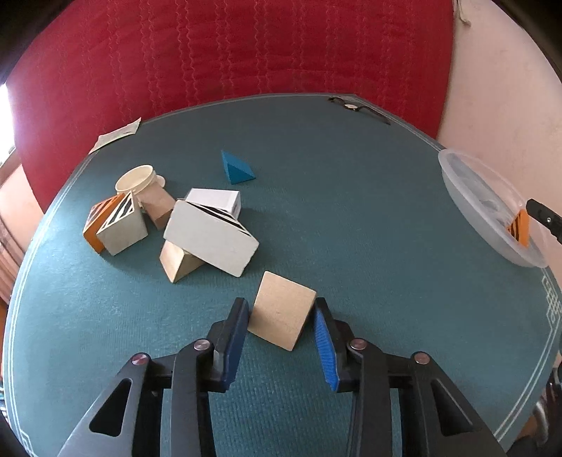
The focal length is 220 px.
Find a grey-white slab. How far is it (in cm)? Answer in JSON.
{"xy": [211, 239], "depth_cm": 13.2}
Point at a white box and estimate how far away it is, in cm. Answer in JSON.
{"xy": [218, 200], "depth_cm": 16.2}
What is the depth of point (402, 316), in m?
0.125
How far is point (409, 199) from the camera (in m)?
0.204
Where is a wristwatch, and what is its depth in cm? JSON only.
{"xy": [355, 107], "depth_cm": 40.3}
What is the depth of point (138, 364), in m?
0.058
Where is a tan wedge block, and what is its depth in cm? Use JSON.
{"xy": [281, 311], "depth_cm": 11.2}
